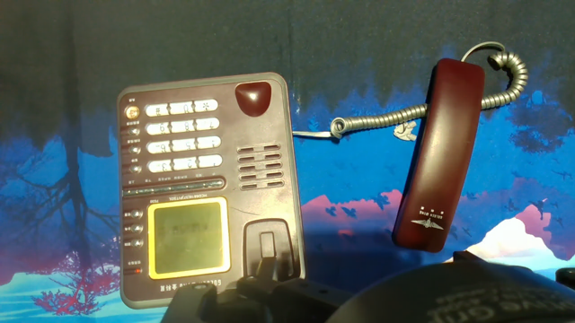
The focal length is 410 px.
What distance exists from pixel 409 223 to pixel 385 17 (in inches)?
8.42

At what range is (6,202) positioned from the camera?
0.425 m

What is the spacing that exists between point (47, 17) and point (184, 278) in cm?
30.5

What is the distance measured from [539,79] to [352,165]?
0.704ft

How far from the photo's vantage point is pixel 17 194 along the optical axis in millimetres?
425

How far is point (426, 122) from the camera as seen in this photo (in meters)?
0.402

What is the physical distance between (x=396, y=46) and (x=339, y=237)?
0.685 feet

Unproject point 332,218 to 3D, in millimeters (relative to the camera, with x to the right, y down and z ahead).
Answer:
(41, 58, 425)

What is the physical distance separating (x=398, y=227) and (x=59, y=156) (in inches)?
13.97

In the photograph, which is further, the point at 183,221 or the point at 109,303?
the point at 109,303

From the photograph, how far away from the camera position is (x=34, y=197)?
424mm

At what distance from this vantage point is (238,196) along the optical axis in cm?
38.1

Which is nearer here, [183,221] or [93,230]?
[183,221]

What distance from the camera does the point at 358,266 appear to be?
42.5 centimetres

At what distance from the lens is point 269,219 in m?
0.378

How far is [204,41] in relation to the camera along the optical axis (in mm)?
423

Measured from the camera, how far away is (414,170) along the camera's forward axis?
0.401m

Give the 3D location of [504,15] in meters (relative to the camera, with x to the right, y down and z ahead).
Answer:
(0.220, -0.154, 0.425)

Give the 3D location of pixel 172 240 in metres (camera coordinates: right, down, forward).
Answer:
(-0.111, 0.071, 0.371)

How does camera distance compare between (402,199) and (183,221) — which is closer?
(183,221)

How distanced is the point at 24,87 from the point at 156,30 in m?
0.149
